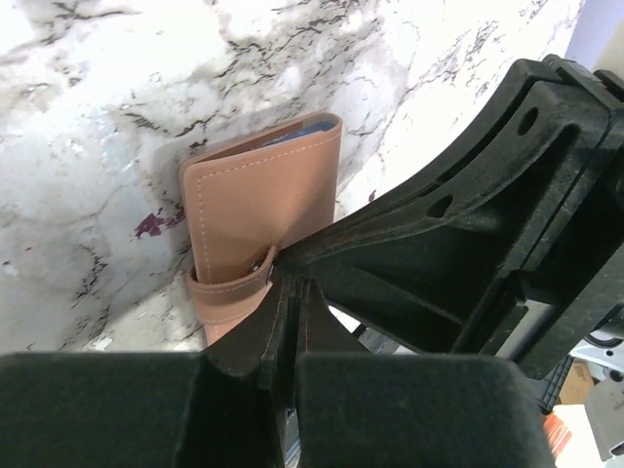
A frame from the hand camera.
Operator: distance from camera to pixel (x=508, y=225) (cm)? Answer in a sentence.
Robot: Seen from the camera, pixel (x=508, y=225) lies at a depth of 11.1 cm.
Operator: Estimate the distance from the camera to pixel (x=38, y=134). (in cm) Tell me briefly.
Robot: Pixel (x=38, y=134) lies at roughly 9.1 cm from the camera.
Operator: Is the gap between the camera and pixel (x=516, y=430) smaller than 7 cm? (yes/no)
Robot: yes
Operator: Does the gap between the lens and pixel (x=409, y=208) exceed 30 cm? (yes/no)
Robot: no
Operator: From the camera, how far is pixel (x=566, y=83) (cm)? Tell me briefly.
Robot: Measured from the camera, pixel (x=566, y=83) is 10.6 cm away.
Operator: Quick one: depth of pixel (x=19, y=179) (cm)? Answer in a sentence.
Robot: As far as I can tell, pixel (x=19, y=179) is 9.2 cm from the camera.
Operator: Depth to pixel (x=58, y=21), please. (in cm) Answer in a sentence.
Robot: As far as I can tell, pixel (x=58, y=21) is 8.5 cm from the camera.
